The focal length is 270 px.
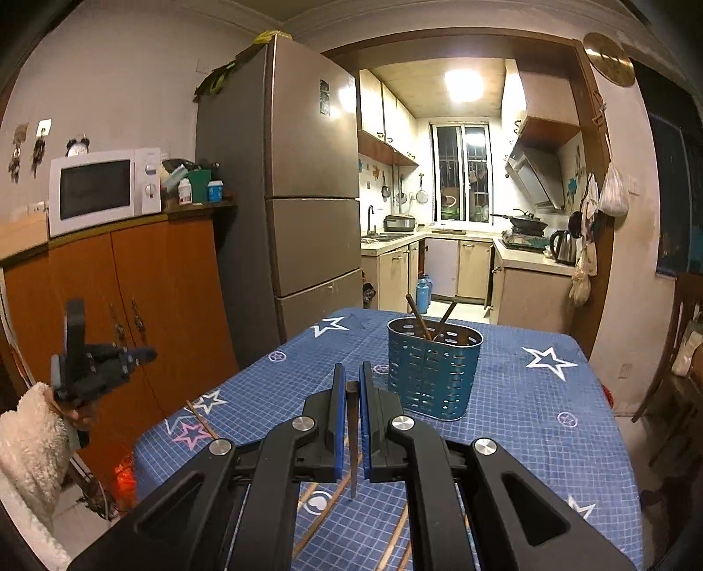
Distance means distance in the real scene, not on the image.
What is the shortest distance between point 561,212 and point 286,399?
7.302 ft

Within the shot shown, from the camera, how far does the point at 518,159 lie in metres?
1.852

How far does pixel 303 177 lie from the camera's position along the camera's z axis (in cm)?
92.0

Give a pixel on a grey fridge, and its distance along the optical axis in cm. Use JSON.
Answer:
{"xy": [303, 211], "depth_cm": 95.2}

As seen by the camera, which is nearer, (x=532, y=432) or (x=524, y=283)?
(x=532, y=432)

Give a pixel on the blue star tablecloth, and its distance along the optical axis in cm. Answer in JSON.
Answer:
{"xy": [527, 409], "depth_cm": 37.4}

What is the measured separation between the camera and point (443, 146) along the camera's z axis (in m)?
3.002

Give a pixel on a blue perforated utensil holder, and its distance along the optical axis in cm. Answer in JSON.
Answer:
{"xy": [433, 371], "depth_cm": 37.8}

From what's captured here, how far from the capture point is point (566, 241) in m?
1.239

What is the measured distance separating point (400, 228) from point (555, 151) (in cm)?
199.3

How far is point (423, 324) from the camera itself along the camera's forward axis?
1.178ft

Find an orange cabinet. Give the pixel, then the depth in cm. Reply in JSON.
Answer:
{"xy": [132, 316], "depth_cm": 65.8}

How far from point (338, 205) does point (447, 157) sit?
2.746 m

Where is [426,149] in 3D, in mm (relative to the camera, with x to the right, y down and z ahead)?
(999, -1946, 3033)

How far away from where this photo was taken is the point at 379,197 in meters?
3.032

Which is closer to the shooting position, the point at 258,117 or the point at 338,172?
the point at 258,117

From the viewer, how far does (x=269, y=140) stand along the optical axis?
0.767 meters

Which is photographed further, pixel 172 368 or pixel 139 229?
pixel 172 368

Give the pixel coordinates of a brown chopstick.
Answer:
[353, 439]

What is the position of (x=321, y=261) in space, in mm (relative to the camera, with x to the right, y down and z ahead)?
(-116, -153, 1084)

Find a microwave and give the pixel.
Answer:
(103, 189)

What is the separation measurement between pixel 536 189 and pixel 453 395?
7.827 ft

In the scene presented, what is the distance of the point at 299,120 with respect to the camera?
83.1 centimetres
